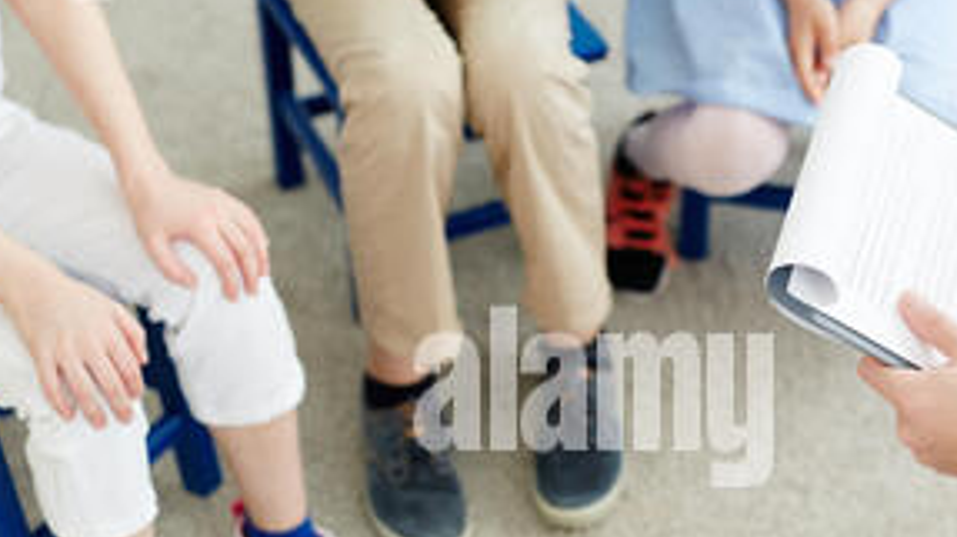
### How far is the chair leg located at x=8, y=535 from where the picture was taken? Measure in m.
1.71 meters.

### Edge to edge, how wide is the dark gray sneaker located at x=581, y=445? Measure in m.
0.07 meters.

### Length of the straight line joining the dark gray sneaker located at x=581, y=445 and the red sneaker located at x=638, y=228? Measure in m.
0.37 meters.

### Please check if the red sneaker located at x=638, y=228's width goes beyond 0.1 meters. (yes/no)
No.

